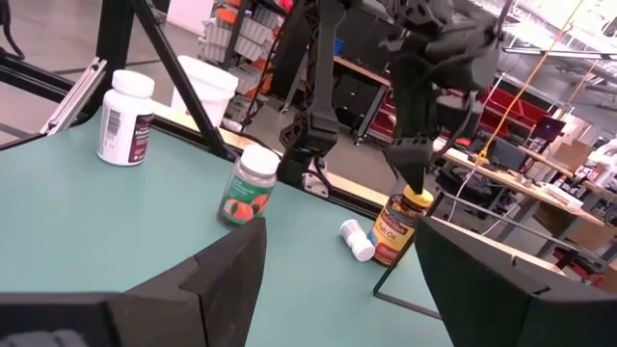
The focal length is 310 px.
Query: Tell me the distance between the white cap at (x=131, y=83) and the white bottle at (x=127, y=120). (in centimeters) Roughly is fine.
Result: approx 5 centimeters
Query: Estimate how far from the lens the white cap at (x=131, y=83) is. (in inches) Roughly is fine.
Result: Roughly 17 inches.
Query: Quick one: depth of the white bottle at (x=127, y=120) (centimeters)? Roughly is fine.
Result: 43 centimeters.
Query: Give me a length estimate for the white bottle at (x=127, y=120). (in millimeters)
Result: I'd guess 135 millimeters.
